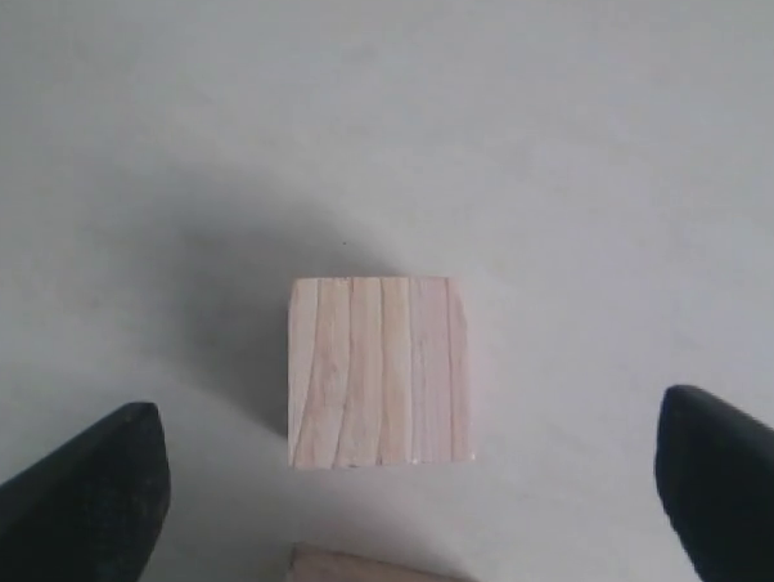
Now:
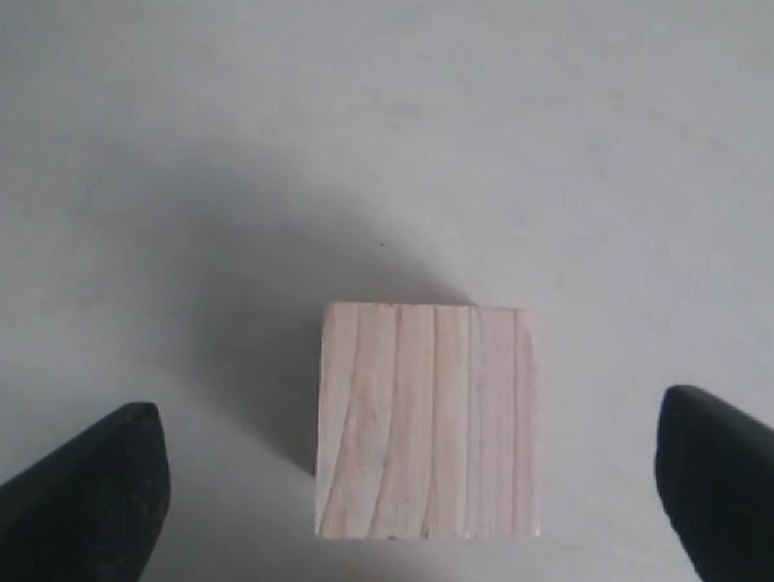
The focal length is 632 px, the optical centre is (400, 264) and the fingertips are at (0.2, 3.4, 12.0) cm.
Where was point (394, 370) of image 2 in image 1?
[349, 331]
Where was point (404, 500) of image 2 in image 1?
[361, 435]
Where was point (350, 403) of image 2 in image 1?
[314, 359]
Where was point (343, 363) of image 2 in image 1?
[307, 328]
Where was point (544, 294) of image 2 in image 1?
[484, 278]
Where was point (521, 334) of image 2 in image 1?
[452, 297]
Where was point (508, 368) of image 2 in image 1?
[442, 325]
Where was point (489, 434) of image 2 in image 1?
[429, 378]
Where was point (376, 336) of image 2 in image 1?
[333, 305]
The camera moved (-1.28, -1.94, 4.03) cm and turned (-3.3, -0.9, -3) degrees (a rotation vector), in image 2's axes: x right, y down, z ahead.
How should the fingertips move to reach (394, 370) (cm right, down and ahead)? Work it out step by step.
In image 1: (349, 331)
Lens distortion: small
Without the rotation = (349, 331) rotated by (3.3, 0.9, 3) degrees = (357, 292)
Shift in y = 292 − 370 = -78 px
Pixels from centre = 292 − 264 = 28 px
Depth = (focal length × move down − pixels from centre × move ahead) ÷ shift = (632 × (-1.94) − 28 × 4.03) ÷ (-78) = (-1226.08 − 112.84) ÷ (-78) = -1338.92 ÷ (-78) = 17.2 cm
Right of the camera = (x − centre x) × depth ÷ focal length = (394 − 400) × 17.2 ÷ 632 = -0.2 cm
Down from the camera = (y − centre y) × depth ÷ focal length = (370 − 264) × 17.2 ÷ 632 = 2.9 cm
Offset = (right, down, depth) − fingertips = (-0.2, 2.9, 17.2) − (0.2, 3.4, 12.0) = (-0.4, -0.5, 5.2) cm
Between the fingers? no
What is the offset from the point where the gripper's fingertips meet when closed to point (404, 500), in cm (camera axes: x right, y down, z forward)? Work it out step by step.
In image 1: (361, 435)
Lens distortion: small
Without the rotation = (361, 435) rotated by (3.3, 0.9, 3) degrees = (364, 394)
Shift in y = 394 − 500 = -106 px
Pixels from centre = 394 − 264 = 130 px
Depth = (focal length × move down − pixels from centre × move ahead) ÷ shift = (632 × (-1.94) − 130 × 4.03) ÷ (-106) = (-1226.08 − 523.9) ÷ (-106) = -1749.98 ÷ (-106) = 16.5 cm
Right of the camera = (x − centre x) × depth ÷ focal length = (404 − 400) × 16.5 ÷ 632 = 0.1 cm
Down from the camera = (y − centre y) × depth ÷ focal length = (500 − 264) × 16.5 ÷ 632 = 6.2 cm
Offset = (right, down, depth) − fingertips = (0.1, 6.2, 16.5) − (0.2, 3.4, 12.0) = (-0.1, 2.8, 4.5) cm
Between the fingers? no
